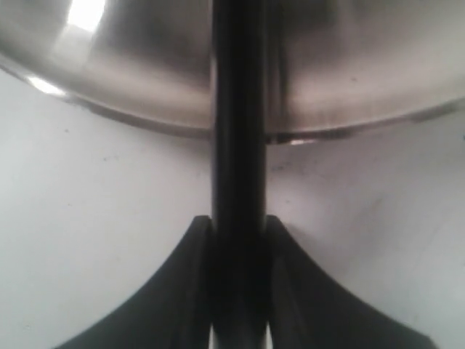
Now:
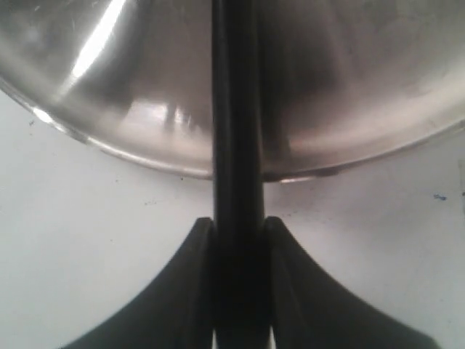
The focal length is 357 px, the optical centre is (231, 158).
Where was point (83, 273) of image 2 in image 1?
[41, 244]
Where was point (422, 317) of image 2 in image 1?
[440, 281]
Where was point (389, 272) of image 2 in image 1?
[402, 230]
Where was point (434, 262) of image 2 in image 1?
[456, 217]
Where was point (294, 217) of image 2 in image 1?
[288, 171]
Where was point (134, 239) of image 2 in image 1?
[97, 203]
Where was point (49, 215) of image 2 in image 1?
out of view
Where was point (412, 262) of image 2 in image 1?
[430, 218]
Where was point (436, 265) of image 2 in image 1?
[459, 219]
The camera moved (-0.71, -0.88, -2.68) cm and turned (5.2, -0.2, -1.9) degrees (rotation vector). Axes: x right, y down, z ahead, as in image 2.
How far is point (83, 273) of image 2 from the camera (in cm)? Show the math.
Same point in image 1: (41, 244)
Lens distortion: small
With the camera's turn undone = (41, 244) rotated by (-5.2, 0.2, 1.9) degrees = (34, 272)
Disparity in x = 34 − 83 = -49 px
Pixels from centre = 34 − 231 = -197 px
Depth = (focal length × move right − pixels from centre × move ahead) / disparity = (357 × (-0.71) − (-197) × (-2.68)) / (-49) = (-253.47 − 527.96) / (-49) = -781.43 / (-49) = 15.9 cm
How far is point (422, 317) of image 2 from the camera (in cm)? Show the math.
Same point in image 1: (440, 281)
Lens distortion: small
With the camera's turn undone = (440, 281) rotated by (-5.2, 0.2, 1.9) degrees = (445, 326)
Disparity in x = 445 − 422 = 23 px
Pixels from centre = 445 − 231 = 214 px
Depth = (focal length × move right − pixels from centre × move ahead) / disparity = (357 × (-0.71) − 214 × (-2.68)) / 23 = (-253.47 − (-573.52)) / 23 = 320.05 / 23 = 13.9 cm
